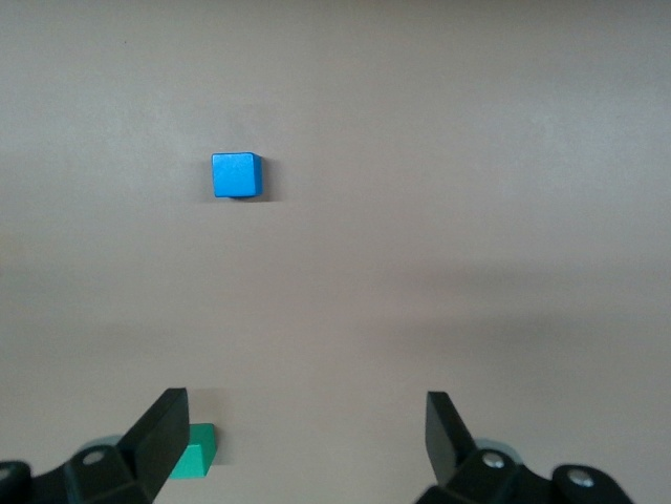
Suppose the blue block at (236, 170) was the goal and the gripper had been traveling to the left as the camera sees it. Has it stopped short or overshot?
Stopped short.

In which direction, right or left, would the green cube at (196, 459) travel across the frame if it were taken away from the middle?
Left.

Scanning the photo bottom row first and moving up, which gets encountered earlier, the green cube at (196, 459) or the blue block at (236, 170)?
The green cube.

Using screen coordinates where y increases downward, is the dy needed to move a cursor from the blue block at (236, 170) to the green cube at (196, 459) negative or positive?
Positive.

